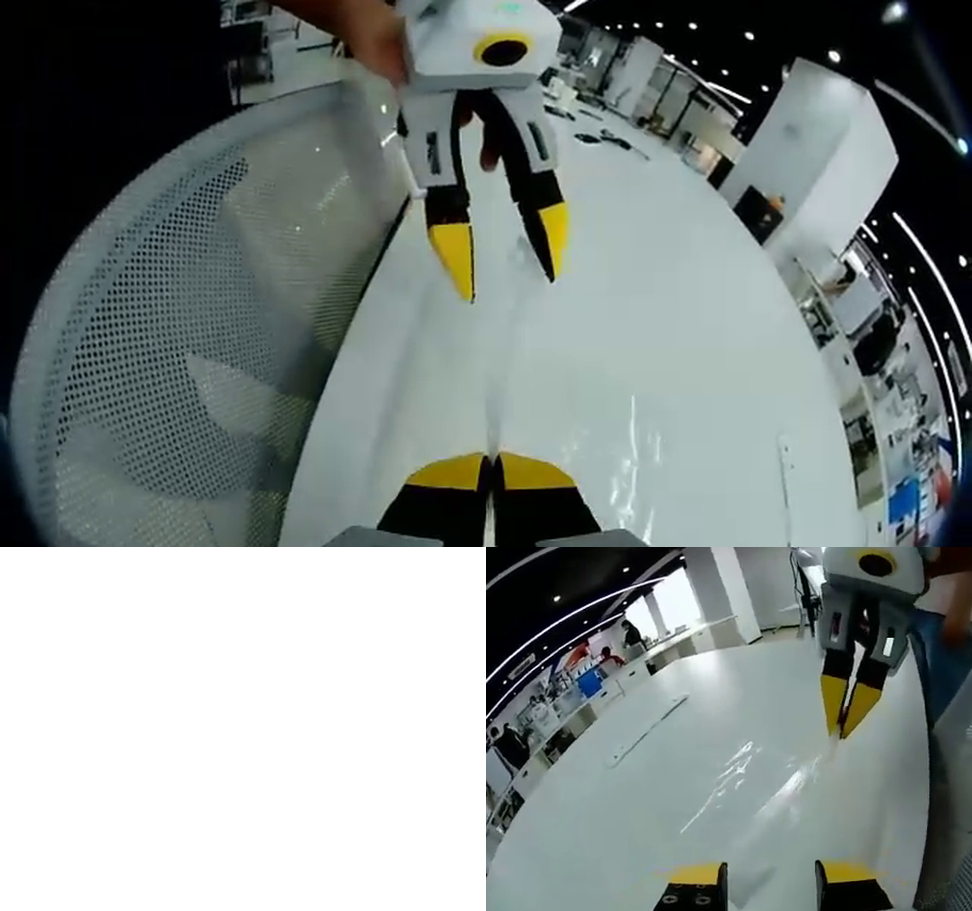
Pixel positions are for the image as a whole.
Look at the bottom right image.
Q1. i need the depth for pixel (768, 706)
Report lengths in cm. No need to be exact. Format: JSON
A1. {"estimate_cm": 45}

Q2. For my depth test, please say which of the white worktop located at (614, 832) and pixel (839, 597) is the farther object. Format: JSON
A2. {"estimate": "white worktop located at (614, 832)"}

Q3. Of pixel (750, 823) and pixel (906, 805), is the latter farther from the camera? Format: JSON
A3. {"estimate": false}

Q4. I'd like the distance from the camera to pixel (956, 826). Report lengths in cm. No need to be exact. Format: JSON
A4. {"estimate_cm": 12}

